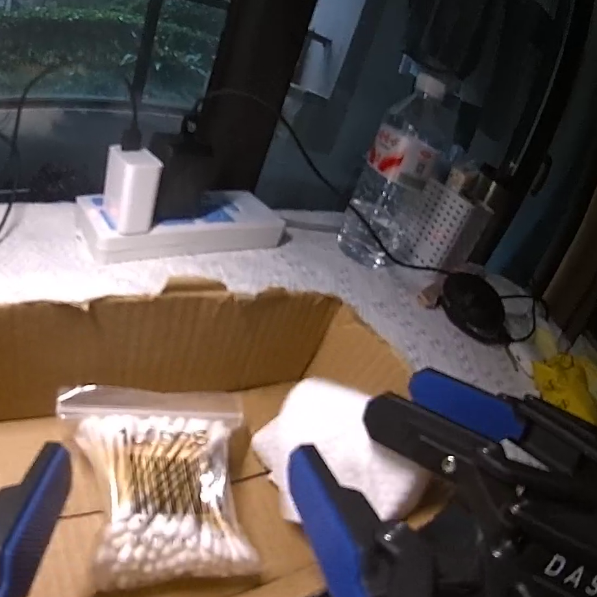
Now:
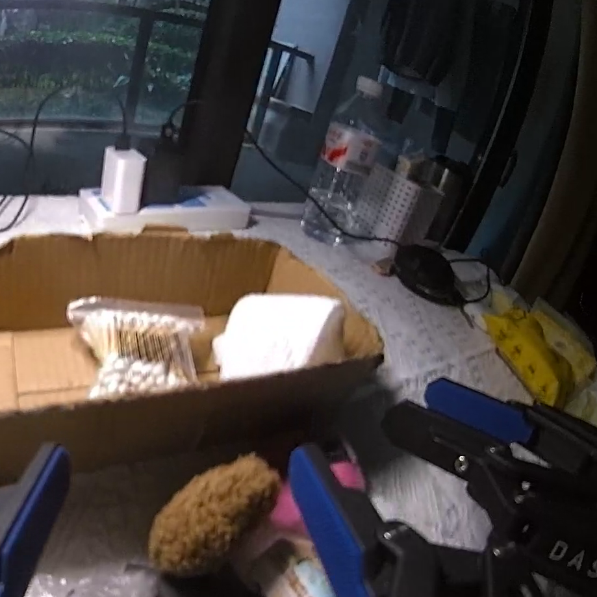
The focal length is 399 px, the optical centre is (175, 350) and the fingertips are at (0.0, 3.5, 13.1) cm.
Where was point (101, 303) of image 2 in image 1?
[102, 394]
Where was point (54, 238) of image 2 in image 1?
[32, 306]
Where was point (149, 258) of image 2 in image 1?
[170, 328]
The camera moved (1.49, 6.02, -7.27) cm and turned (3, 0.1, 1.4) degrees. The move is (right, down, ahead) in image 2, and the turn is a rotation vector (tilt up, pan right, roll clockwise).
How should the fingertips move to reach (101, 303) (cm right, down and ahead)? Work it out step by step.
Match in image 1: (102, 394)
Lens distortion: small
Without the rotation = (102, 394) rotated by (-3, -0.1, -1.4) degrees = (102, 417)
Parallax in y = 417 - 303 = 114 px
Pixels from centre = 417 - 350 = 67 px
Depth = (focal length · move down - pixels from centre · move ahead) / parallax = (399 · 6.02 - 67 · (-7.27)) / 114 = (2401.98 - (-487.09)) / 114 = 2889.07 / 114 = 25.3 cm
Right of the camera = (x - centre x) · depth / focal length = (101 - 175) · 25.3 / 399 = -4.7 cm
Down from the camera = (y - centre y) · depth / focal length = (303 - 350) · 25.3 / 399 = -3.0 cm
From the fingertips = (right, down, depth) - fingertips = (-4.7, -3.0, 25.3) - (0.0, 3.5, 13.1) = (-4.7, -6.5, 12.2) cm
Between the fingers? no
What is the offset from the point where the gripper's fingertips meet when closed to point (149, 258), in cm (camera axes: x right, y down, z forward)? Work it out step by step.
Match in image 1: (170, 328)
Lens distortion: small
Without the rotation = (170, 328) rotated by (-3, -0.1, -1.4) degrees = (169, 349)
Parallax in y = 349 - 258 = 91 px
Pixels from centre = 349 - 350 = -1 px
Depth = (focal length · move down - pixels from centre · move ahead) / parallax = (399 · 6.02 - (-1) · (-7.27)) / 91 = (2401.98 - 7.27) / 91 = 2394.71 / 91 = 26.3 cm
Right of the camera ≈ -1.8 cm
Down from the camera ≈ -6.2 cm
From the fingertips = (right, down, depth) - fingertips = (-1.8, -6.2, 26.3) - (0.0, 3.5, 13.1) = (-1.8, -9.7, 13.2) cm
Between the fingers? no
